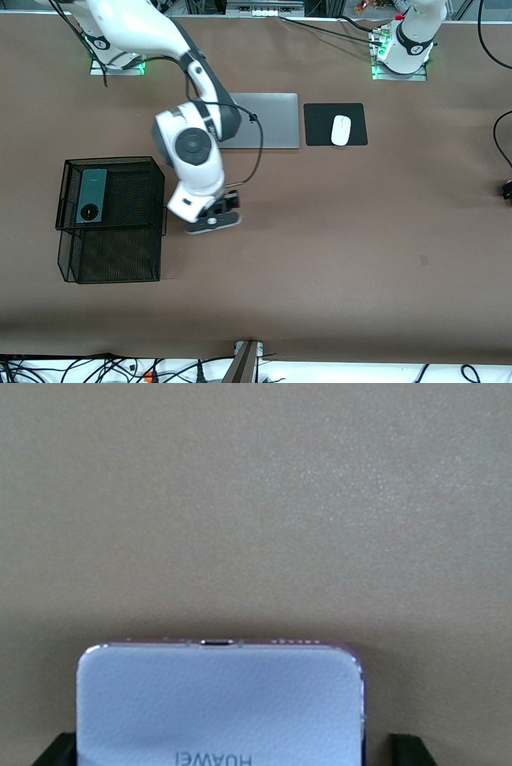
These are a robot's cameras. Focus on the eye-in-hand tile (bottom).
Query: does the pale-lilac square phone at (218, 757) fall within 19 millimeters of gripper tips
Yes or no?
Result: no
